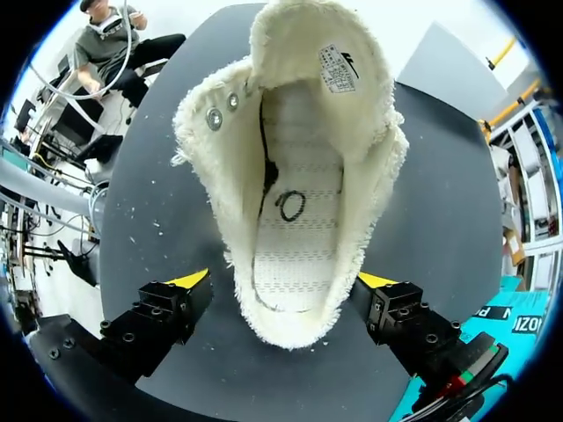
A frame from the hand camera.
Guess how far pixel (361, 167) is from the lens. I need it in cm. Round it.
8 cm.
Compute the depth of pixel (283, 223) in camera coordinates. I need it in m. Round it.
0.14 m.
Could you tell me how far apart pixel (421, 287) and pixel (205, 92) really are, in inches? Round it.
9 in.
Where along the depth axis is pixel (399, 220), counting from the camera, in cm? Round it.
16 cm.
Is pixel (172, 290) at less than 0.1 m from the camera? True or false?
True.
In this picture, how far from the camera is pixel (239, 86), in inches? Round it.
3 in.
